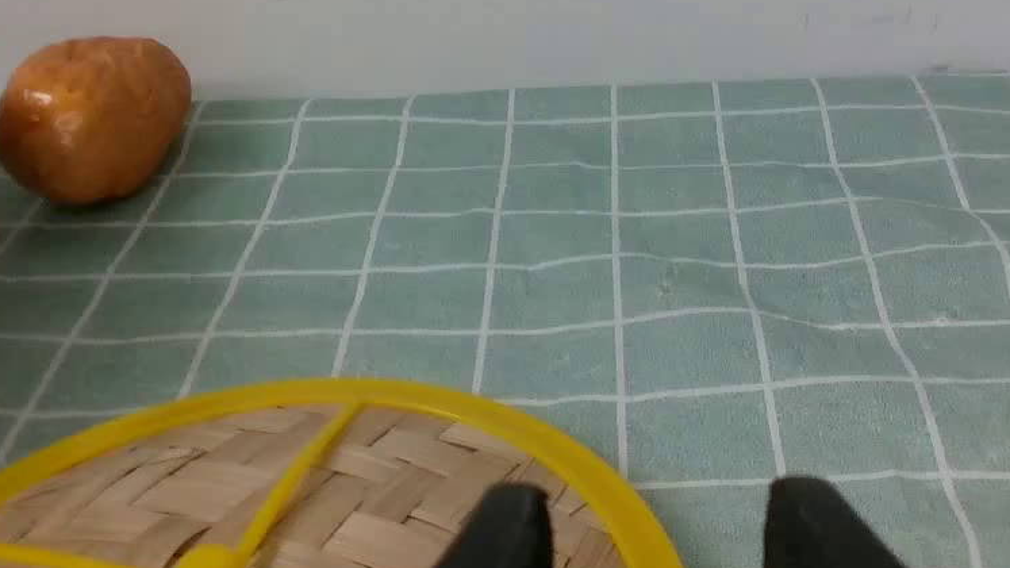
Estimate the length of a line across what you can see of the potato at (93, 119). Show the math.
Actual size ≈ 6.7 cm
Edge pixels: (93, 37), (93, 202)
Size in pixels = 202 - 37 = 165 px
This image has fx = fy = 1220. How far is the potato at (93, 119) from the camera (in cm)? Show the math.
Distance from the camera = focal length · actual size / size in pixels = 1220 · 6.7 / 165 = 49.5 cm
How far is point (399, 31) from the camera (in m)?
0.57
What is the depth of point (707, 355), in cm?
40.6
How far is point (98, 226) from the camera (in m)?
0.49
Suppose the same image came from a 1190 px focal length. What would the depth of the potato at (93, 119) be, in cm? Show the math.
Distance from the camera = focal length · actual size / size in pixels = 1190 · 6.7 / 165 = 48.3 cm
